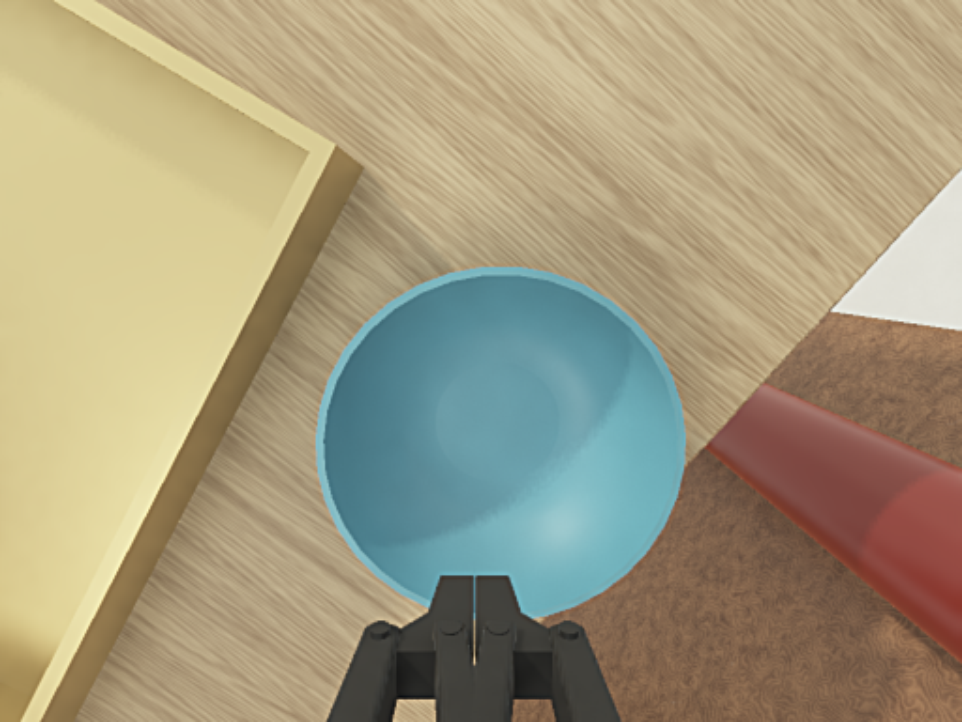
1. From the wrist camera's point of view, how high or low is the bowl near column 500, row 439 relative to the gripper's aim (cm)?
up by 0.7
2. In the wrist view, how should the gripper be shifted to sit in line with point column 119, row 429 (cm)?
left by 16.0 and up by 1.1
3. What forward advance puts the fingertips level with the bowl (cm)? Just the number.
11.3
4. Is the robot's tool lined up with point column 215, row 531, allowing 5 centimeters of error?
nope
5. how far till the fingertips are even with point column 119, row 429
Measure in cm. Just the number.
11.6
6. What is the remaining forward travel for the fingers to reach point column 215, row 531 (cm)? Just the number.
11.9
7. Tell me the distance between the camera and point column 222, row 15. Measure in cm. Just the number.
23.6
